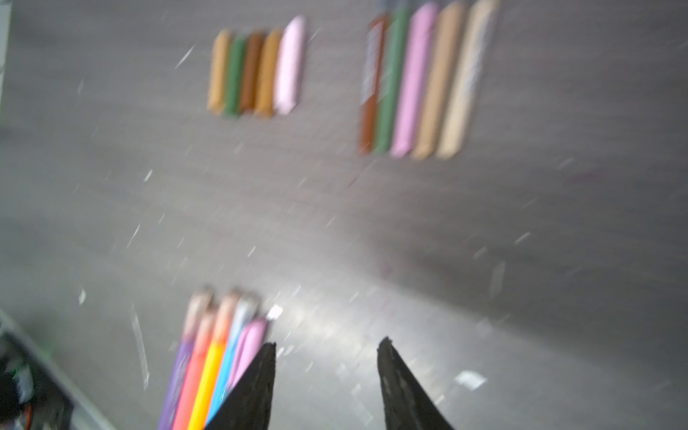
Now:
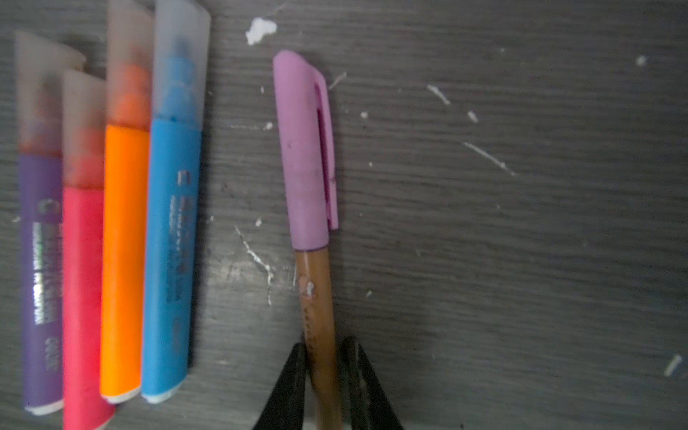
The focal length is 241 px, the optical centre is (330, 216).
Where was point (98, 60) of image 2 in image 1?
[214, 296]
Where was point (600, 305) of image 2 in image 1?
out of view
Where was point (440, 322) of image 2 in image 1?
out of view
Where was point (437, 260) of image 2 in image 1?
out of view
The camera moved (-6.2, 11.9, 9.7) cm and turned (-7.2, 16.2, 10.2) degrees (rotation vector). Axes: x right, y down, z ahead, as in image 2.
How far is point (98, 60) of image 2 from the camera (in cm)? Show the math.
Match in image 1: (214, 296)
Lens distortion: small, but non-square pixels can throw off triangulation
Estimated depth ≈ 9.0 cm
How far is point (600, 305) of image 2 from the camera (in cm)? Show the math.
Match in image 1: out of view, so can't triangulate
Estimated depth ≈ 8.5 cm
